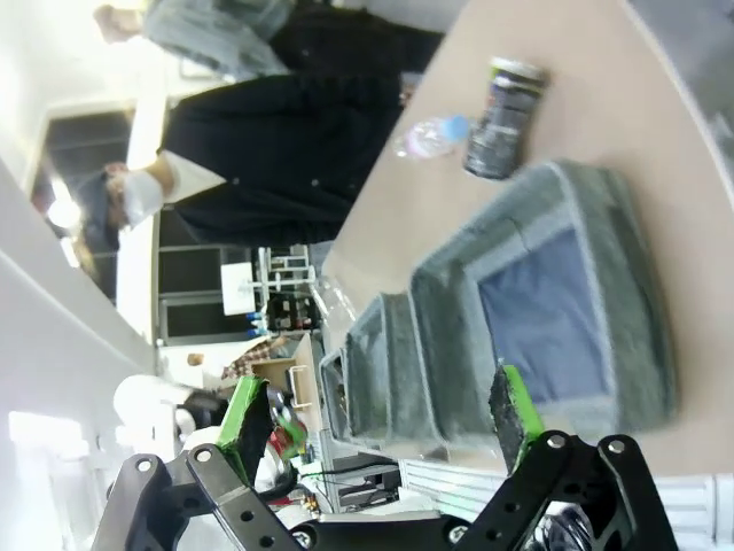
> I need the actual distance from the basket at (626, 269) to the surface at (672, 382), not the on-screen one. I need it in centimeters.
I get 9.6 centimeters.
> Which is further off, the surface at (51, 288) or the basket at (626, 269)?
It would be the surface at (51, 288).
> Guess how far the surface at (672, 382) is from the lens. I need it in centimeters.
Maybe 25.3 centimeters.
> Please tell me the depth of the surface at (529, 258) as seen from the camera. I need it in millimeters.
About 412 millimeters.
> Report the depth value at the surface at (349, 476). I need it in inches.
I'd estimate 91.8 inches.
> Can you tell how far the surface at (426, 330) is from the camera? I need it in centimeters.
Estimated at 50.5 centimeters.
